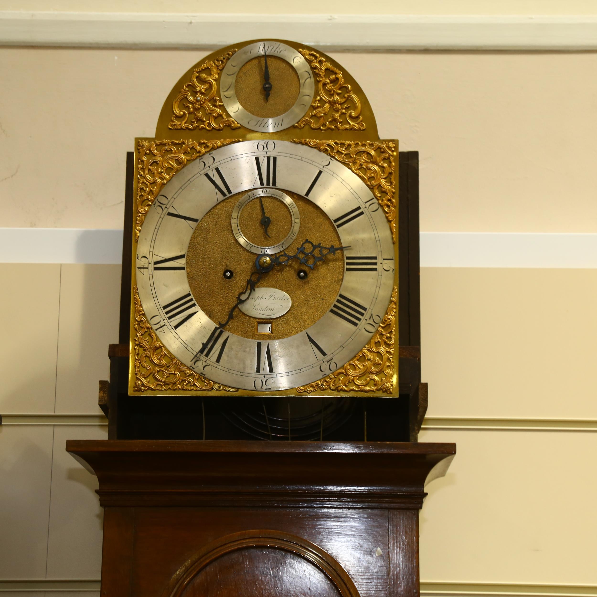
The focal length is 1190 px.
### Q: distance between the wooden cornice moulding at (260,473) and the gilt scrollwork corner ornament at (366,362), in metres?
Roughly 0.177 metres

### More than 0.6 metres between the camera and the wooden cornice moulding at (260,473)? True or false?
True

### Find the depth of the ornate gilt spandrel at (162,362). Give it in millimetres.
Roughly 1380 millimetres

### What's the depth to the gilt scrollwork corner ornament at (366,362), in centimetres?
Roughly 138.2 centimetres

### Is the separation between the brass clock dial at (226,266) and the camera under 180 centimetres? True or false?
True

